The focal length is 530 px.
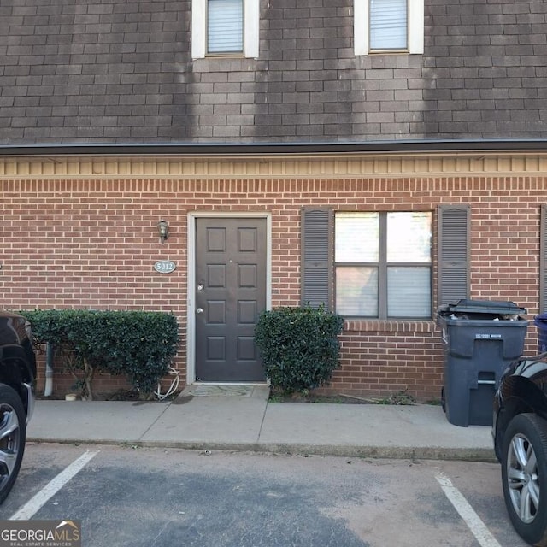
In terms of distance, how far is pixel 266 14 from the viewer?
685 cm

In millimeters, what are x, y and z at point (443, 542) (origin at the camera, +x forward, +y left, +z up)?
(3393, -1091, -1728)

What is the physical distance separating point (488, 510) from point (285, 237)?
3.93 meters

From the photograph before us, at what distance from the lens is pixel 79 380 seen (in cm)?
656

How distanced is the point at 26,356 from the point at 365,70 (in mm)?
5108

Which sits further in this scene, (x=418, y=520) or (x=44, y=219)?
(x=44, y=219)

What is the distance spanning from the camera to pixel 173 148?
6.28 meters

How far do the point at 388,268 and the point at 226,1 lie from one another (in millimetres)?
4183

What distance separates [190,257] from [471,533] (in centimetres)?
459

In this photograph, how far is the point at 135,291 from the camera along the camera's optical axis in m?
6.89

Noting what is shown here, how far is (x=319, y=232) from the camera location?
673 centimetres

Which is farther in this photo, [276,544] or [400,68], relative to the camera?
[400,68]

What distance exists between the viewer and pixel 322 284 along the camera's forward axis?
22.1 feet

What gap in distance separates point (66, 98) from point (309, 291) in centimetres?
394

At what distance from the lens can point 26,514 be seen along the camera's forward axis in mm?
3623

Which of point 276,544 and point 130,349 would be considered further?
point 130,349

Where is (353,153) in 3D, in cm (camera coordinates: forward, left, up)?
(642, -97, 146)

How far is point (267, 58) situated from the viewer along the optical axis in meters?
6.76

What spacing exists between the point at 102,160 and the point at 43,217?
110 centimetres

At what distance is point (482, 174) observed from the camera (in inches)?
259

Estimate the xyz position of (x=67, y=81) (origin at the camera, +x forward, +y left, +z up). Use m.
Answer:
(6.75, 2.63, 2.45)
